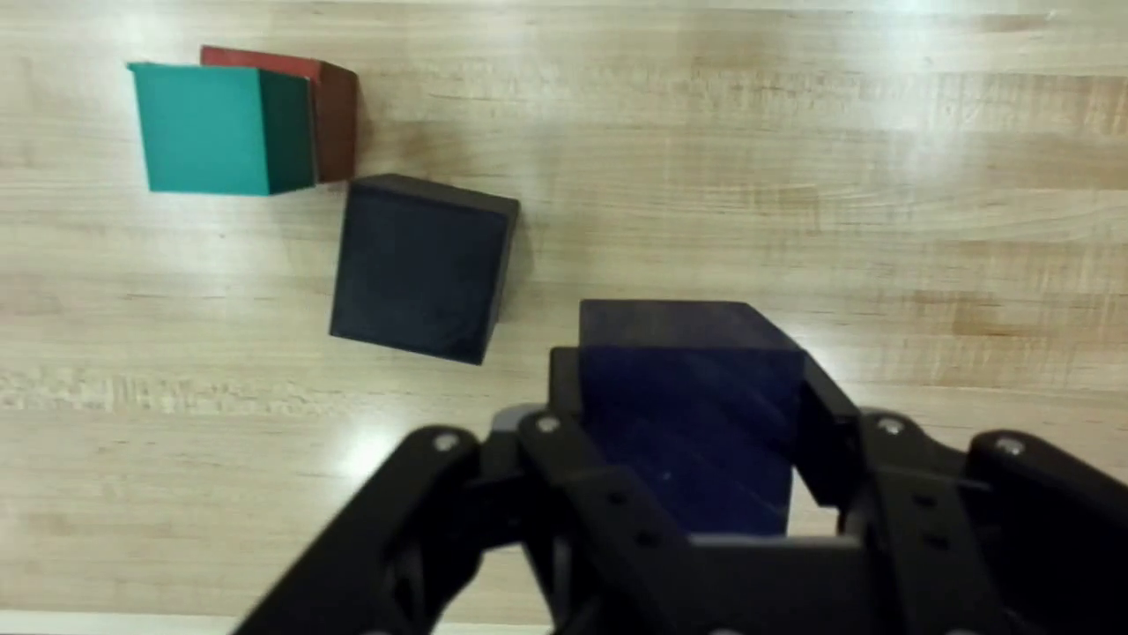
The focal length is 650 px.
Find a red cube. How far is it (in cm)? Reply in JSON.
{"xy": [336, 123], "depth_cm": 29.3}
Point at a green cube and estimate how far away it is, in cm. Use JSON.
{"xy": [204, 129], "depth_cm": 22.6}
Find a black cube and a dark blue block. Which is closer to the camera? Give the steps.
Black cube: pixel (419, 273), depth ≈ 26.0 cm
Dark blue block: pixel (687, 440), depth ≈ 14.8 cm
Compare the depths: 14.8 < 26.0
Answer: dark blue block
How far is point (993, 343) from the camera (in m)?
0.343
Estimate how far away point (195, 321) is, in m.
0.346
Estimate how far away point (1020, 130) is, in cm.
31.5
